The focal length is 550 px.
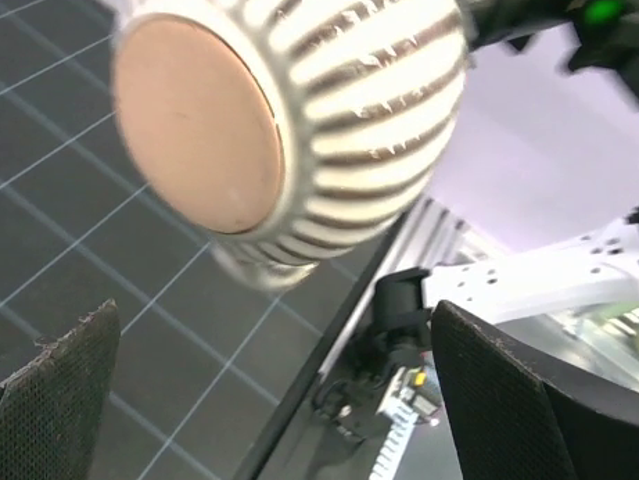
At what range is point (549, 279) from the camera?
487 millimetres

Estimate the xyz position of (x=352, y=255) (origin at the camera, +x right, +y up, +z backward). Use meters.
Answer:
(0.044, -0.022, -0.749)

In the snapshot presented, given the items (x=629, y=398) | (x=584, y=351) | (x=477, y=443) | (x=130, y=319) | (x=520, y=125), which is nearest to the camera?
(x=629, y=398)

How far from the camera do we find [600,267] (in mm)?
463

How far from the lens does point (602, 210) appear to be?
76.1cm

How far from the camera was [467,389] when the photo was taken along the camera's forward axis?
12.2 centimetres

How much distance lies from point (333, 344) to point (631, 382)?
0.477 metres

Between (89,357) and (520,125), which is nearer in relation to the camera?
(89,357)

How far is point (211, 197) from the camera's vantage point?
148 mm

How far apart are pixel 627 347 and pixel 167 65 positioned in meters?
0.912

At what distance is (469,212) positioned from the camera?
86.5 cm

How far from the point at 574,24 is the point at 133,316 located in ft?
1.579

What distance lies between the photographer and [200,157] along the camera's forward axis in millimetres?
142

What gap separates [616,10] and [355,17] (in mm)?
202

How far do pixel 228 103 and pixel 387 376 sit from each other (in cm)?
56.1

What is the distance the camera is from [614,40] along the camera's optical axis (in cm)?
26.7

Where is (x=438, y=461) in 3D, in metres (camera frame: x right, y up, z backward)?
(0.137, -0.255, -0.630)

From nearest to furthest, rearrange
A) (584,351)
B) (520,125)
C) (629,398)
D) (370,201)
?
(629,398) < (370,201) < (520,125) < (584,351)

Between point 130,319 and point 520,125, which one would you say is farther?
point 520,125

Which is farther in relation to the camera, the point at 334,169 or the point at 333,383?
the point at 333,383

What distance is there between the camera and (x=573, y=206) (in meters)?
0.778

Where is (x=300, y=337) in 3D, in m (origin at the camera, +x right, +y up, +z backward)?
(-0.024, -0.117, -0.647)

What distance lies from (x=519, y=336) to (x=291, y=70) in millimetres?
742
